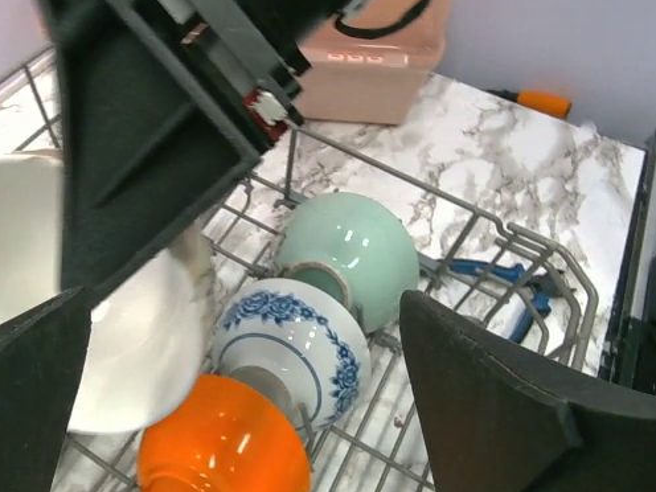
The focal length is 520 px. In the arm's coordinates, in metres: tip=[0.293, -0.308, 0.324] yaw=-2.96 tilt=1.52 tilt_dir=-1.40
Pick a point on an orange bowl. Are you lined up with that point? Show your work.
Orange bowl: pixel (224, 467)
Going straight down, the gripper lands at: (245, 461)
Offset right in the image ≈ -0.012 m
Offset up in the image ≈ -0.004 m
Image right, in the arm's axes = (cos(yaw), sin(yaw)) = (cos(-2.96), sin(-2.96)) = (-0.984, -0.181)
Image up, in the arm's axes = (-sin(yaw), cos(yaw)) = (0.181, -0.984)
Move = offset right · image right + offset up · image up = -0.012 · (-0.984, -0.181) + (-0.004) · (0.181, -0.984) = (0.011, 0.006) m
Goal = tip + move = (0.293, -0.308) + (0.011, 0.006) = (0.304, -0.302) m
Distance to move = √(0.011² + 0.006²) = 0.013 m
Lined up (within 0.02 m)? 0.013 < 0.02, so yes
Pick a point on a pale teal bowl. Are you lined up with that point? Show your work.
Pale teal bowl: pixel (347, 246)
Going straight down, the gripper lands at: (245, 461)
Offset right in the image ≈ 0.071 m
Offset up in the image ≈ 0.144 m
Image right, in the arm's axes = (cos(yaw), sin(yaw)) = (cos(-2.96), sin(-2.96)) = (-0.984, -0.181)
Image up, in the arm's axes = (-sin(yaw), cos(yaw)) = (0.181, -0.984)
Move = offset right · image right + offset up · image up = 0.071 · (-0.984, -0.181) + 0.144 · (0.181, -0.984) = (-0.044, -0.155) m
Goal = tip + move = (0.293, -0.308) + (-0.044, -0.155) = (0.249, -0.463) m
Distance to move = √((-0.044)² + (-0.155)²) = 0.161 m
Lined up (within 0.02 m)? 0.161 ≥ 0.02, so no
